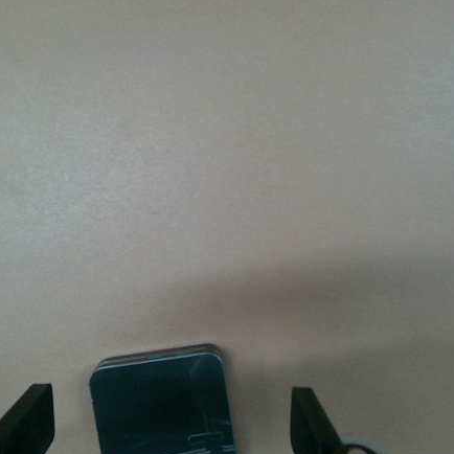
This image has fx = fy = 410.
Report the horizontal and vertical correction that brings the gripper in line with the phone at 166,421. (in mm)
7 millimeters left, 36 millimeters down
